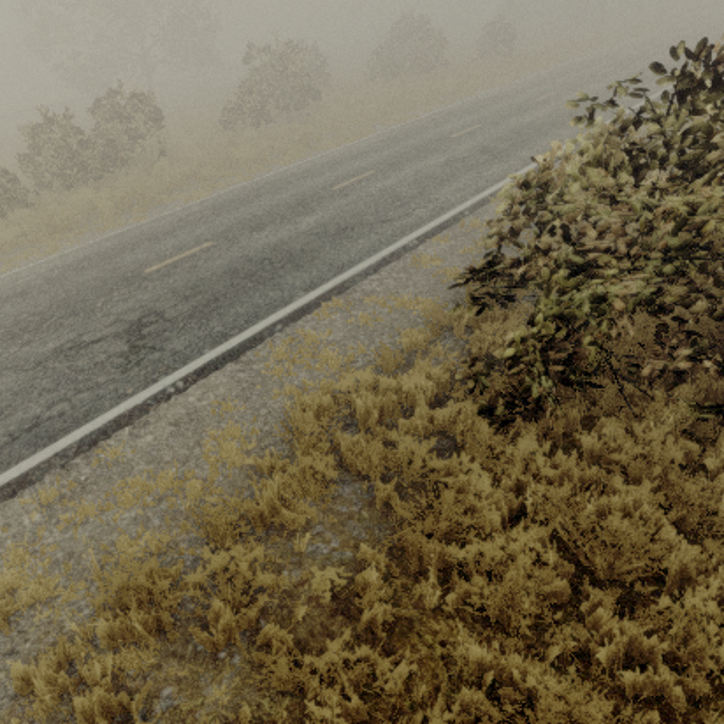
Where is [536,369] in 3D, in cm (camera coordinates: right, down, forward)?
(160, 8, 555)

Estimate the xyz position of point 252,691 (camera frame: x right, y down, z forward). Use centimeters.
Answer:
(-84, 249, 410)

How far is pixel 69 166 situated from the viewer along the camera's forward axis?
17.9 metres

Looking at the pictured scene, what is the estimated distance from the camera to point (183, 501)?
5633 mm

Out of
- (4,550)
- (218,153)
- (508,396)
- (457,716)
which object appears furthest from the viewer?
(218,153)

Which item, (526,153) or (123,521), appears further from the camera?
(526,153)

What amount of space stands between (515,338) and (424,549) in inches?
83.2

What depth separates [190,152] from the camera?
825 inches

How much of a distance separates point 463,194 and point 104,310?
8.40 meters

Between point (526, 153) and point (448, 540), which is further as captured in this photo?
point (526, 153)

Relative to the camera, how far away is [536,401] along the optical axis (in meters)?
5.66

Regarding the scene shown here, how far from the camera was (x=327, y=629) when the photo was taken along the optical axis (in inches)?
179

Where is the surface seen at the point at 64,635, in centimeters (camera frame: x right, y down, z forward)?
(-252, 231, 440)

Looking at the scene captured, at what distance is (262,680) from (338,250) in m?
8.23

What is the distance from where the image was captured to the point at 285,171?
685 inches

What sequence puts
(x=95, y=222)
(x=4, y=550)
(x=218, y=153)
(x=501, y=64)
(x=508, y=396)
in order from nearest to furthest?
(x=4, y=550) → (x=508, y=396) → (x=95, y=222) → (x=218, y=153) → (x=501, y=64)

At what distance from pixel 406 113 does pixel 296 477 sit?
2133 cm

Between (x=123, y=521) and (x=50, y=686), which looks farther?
(x=123, y=521)

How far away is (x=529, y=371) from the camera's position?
6.26 m
